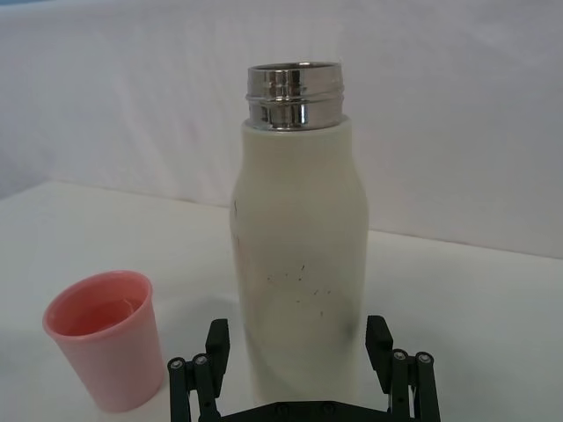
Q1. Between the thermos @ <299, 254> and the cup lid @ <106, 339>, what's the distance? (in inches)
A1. 5.7 inches

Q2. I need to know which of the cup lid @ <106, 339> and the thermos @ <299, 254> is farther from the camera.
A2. the cup lid

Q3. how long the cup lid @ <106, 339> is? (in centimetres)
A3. 10.2 centimetres

